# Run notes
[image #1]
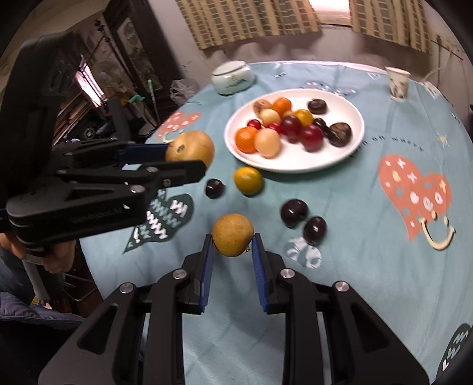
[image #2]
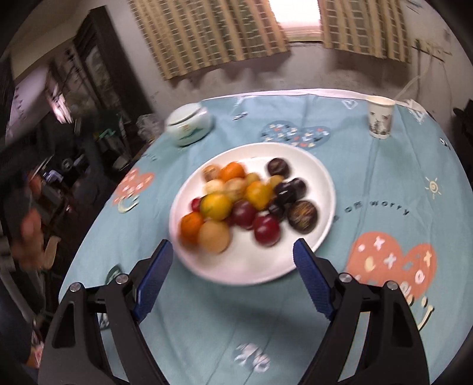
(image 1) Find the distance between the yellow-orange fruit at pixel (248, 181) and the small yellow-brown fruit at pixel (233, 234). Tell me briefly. Roughly 145 mm.
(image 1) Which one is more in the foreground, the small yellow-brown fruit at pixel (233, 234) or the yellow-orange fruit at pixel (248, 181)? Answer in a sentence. The small yellow-brown fruit is nearer the lens.
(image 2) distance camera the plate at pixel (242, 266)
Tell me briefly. Somewhere near 224 mm.
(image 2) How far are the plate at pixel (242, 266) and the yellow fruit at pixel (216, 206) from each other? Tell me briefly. 87 mm or so.
